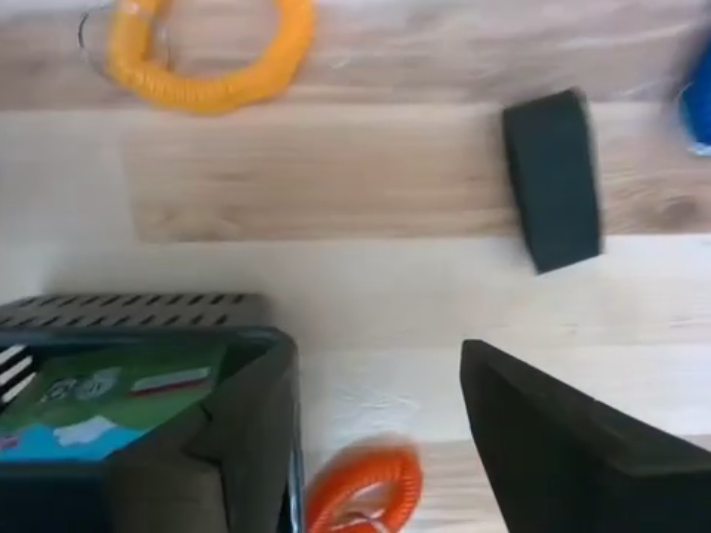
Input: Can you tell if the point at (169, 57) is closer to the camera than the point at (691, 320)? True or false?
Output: True
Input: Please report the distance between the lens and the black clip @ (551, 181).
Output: 14.3 centimeters
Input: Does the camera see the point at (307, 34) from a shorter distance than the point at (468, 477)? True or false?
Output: True
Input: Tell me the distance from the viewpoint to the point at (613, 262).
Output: 17.2 centimeters
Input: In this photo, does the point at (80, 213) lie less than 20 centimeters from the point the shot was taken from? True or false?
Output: True
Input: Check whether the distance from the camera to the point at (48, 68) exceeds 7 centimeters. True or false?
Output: True
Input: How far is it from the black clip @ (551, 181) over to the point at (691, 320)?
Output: 9.0 centimeters
